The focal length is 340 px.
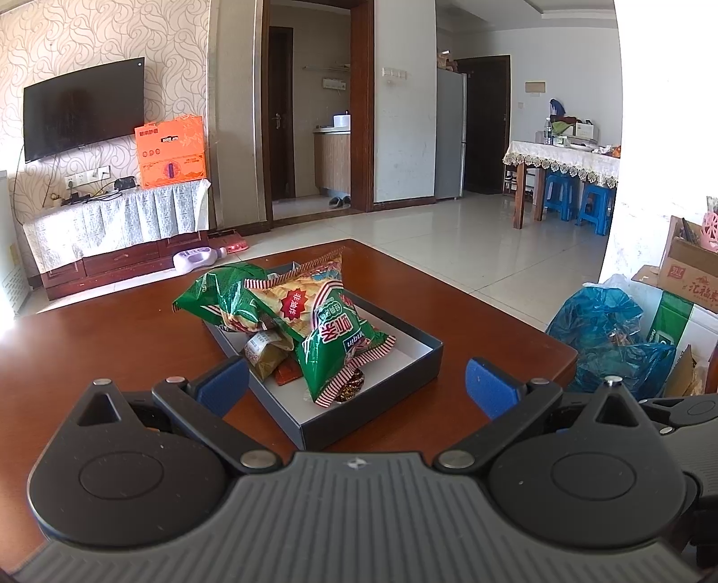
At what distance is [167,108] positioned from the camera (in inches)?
69.29

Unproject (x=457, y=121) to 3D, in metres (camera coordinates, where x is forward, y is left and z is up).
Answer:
(3.409, -1.122, 1.792)

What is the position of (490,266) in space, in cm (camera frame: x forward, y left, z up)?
(187.1, -76.9, 7.8)

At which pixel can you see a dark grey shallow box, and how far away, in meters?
(366, 410), 0.302 meters

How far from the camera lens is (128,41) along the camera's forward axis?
54.50 inches

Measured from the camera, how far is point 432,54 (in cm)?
283.5

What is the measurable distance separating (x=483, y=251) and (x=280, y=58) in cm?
305.2

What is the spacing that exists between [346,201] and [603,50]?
3914 mm

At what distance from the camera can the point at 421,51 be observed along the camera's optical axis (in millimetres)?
2754

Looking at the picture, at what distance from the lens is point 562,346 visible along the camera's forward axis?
0.39 metres

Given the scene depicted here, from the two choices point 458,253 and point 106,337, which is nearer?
point 106,337

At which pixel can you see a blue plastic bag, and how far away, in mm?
(606, 332), 724 mm

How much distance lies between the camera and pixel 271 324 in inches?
13.64

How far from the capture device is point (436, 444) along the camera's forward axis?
0.922 feet

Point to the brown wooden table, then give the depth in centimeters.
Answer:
(90, 359), 33.4 centimeters

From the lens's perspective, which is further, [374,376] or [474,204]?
[474,204]

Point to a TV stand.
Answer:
(120,262)

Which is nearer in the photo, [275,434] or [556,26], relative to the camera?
[275,434]

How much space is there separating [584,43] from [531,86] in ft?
3.63

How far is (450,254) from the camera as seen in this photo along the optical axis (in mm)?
2031

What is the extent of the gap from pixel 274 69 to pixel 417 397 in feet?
12.76
